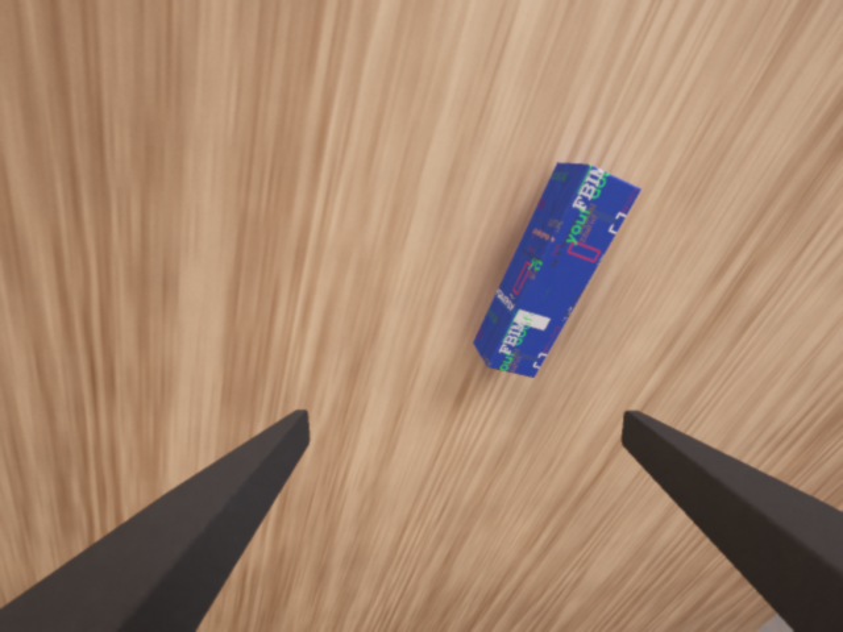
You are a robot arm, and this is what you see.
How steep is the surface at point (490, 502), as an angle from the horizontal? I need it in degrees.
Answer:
0
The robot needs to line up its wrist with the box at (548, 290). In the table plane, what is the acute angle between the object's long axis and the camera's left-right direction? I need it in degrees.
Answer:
70
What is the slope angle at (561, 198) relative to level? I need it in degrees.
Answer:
90
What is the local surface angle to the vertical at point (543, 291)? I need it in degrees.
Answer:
90
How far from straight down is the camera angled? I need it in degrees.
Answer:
27
